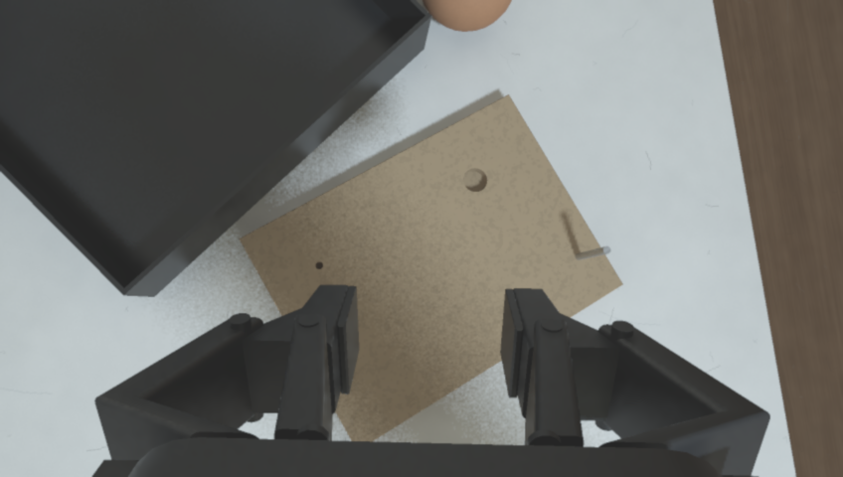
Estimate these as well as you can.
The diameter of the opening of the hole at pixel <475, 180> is 0.014 m.
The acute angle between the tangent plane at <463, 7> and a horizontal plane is 65°.
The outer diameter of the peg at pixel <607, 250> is 0.004 m.
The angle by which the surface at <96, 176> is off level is 0°.
